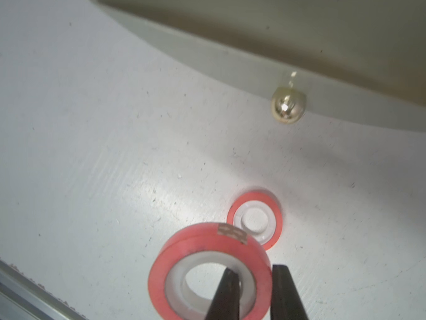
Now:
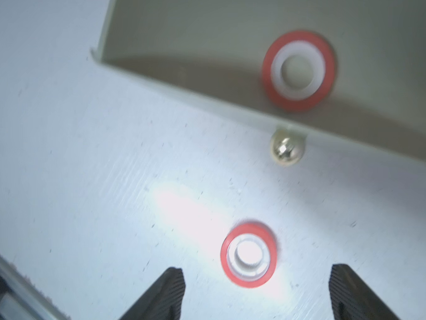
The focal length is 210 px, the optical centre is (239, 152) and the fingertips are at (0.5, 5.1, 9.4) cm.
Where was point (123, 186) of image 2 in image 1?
[119, 161]
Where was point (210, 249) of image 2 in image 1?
[215, 219]
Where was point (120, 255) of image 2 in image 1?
[119, 233]
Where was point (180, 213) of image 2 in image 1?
[182, 186]
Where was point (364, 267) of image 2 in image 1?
[362, 225]
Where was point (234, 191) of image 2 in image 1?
[237, 160]
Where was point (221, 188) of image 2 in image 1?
[224, 158]
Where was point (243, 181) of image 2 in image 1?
[246, 149]
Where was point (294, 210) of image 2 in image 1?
[297, 176]
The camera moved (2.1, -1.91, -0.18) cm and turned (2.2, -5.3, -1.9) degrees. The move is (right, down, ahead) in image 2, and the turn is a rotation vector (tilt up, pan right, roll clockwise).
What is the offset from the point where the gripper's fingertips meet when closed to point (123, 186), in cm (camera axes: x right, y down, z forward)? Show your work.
Same point in image 1: (119, 161)
Lens distortion: small, but non-square pixels can throw off triangulation
Depth ≈ 20.8 cm
Right of the camera ≈ -11.6 cm
Down from the camera ≈ 3.2 cm
Offset = (right, down, depth) - fingertips = (-11.6, 3.2, 20.8) - (0.5, 5.1, 9.4) = (-12.1, -1.9, 11.4) cm
Between the fingers? no
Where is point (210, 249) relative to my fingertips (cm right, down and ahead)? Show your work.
Same point in image 1: (215, 219)
Lens distortion: small
Corrected for the turn = (215, 219) rotated by (-2.2, 5.3, 1.9) degrees = (232, 227)
Parallax in x = 232 - 210 = 22 px
Pixels from centre = 232 - 239 = -7 px
Depth = (focal length · move right - pixels from centre · move ahead) / parallax = (210 · 2.1 - (-7) · (-0.18)) / 22 = (441 - 1.26) / 22 = 439.74 / 22 = 20.0 cm
Right of the camera ≈ -2.9 cm
Down from the camera ≈ 8.6 cm
Offset = (right, down, depth) - fingertips = (-2.9, 8.6, 20.0) - (0.5, 5.1, 9.4) = (-3.4, 3.5, 10.6) cm
Between the fingers? no
